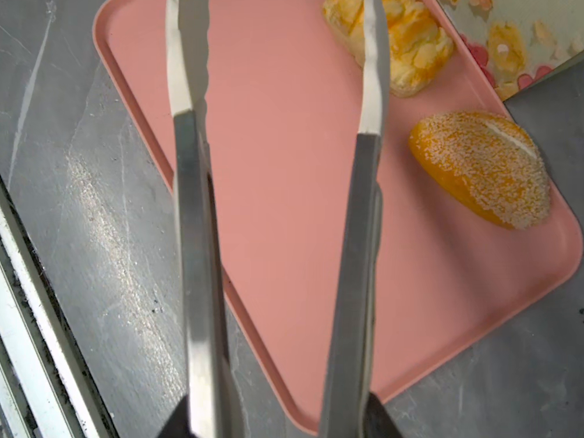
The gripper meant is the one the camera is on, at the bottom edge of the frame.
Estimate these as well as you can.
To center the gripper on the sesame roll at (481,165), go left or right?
right
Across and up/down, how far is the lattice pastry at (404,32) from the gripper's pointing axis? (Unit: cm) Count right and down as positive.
+10.0, -5.3
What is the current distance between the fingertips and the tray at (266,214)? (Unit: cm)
23.5
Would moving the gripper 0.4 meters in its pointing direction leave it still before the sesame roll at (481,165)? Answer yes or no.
no
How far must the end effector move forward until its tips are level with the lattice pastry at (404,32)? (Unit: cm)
25.4
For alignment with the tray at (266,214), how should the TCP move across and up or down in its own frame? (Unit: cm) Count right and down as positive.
-0.4, +7.7
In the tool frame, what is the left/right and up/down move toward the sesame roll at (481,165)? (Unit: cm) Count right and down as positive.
+14.7, +2.4
